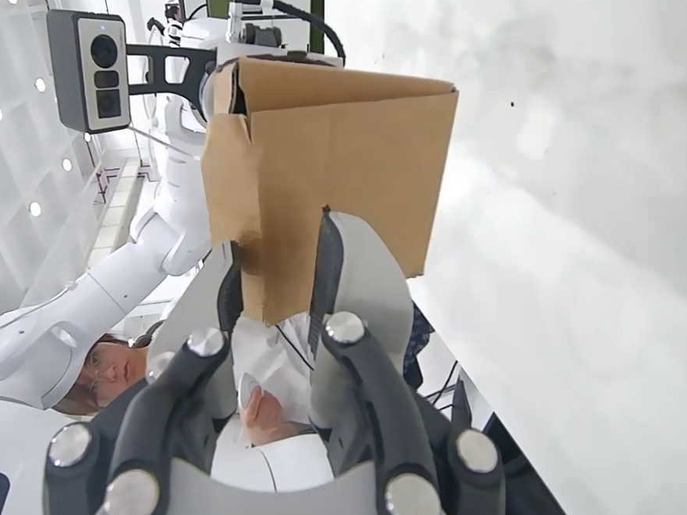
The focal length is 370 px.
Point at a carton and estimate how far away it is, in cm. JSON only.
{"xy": [297, 140], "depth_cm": 12.4}
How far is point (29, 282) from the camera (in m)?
4.964
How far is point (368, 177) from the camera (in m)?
0.141
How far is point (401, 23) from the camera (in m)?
0.359
